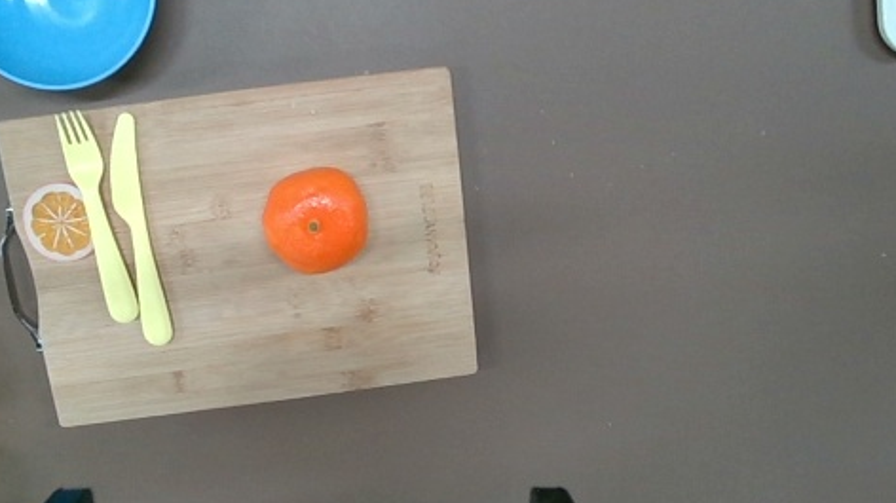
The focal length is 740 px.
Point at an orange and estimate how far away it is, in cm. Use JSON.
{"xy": [314, 217], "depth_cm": 48.8}
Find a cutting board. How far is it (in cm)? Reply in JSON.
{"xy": [264, 333], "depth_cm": 56.0}
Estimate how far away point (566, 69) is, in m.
0.549
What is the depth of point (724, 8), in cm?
54.7
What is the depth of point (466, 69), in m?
0.544
